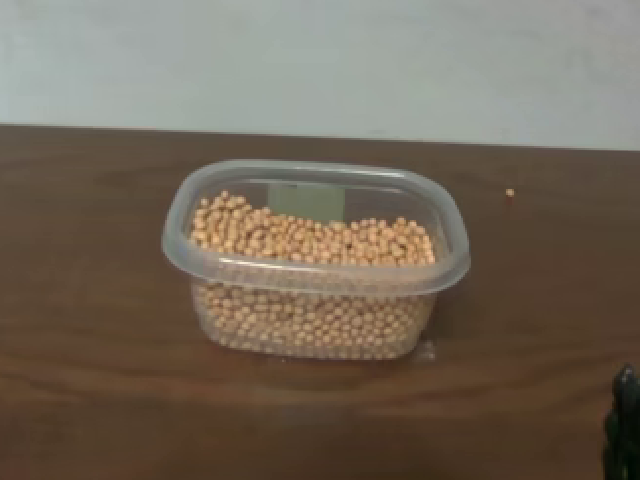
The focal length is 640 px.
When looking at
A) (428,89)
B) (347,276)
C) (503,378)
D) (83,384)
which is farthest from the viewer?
(428,89)

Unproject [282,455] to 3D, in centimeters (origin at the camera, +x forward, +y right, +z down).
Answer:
(30.0, -1.8, 10.1)

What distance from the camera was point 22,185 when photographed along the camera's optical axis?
505mm

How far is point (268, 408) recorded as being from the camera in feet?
1.063

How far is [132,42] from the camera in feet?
1.859

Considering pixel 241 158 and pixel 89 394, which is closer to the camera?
pixel 89 394

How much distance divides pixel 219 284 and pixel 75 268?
0.480 feet

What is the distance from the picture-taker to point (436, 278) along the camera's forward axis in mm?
313

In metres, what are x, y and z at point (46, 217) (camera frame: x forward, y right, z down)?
(0.465, -0.206, -0.017)

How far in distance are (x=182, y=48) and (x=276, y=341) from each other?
0.343m

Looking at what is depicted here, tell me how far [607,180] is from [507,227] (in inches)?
5.60

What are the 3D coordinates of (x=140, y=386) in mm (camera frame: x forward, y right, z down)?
(330, -94, 77)

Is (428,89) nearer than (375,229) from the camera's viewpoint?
No

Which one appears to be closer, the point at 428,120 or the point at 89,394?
the point at 89,394

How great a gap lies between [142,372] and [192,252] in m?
0.078

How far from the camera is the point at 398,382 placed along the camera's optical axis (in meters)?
0.346

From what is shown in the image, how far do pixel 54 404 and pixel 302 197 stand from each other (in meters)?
0.183

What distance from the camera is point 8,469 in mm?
282

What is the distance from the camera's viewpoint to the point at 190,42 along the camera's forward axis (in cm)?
57.0

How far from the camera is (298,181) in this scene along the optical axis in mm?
396

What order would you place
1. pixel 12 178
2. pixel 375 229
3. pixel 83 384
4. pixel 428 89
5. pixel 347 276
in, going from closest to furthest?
pixel 347 276
pixel 83 384
pixel 375 229
pixel 12 178
pixel 428 89

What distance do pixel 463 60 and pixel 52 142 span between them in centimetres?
38.9

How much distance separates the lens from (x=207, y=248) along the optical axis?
331mm
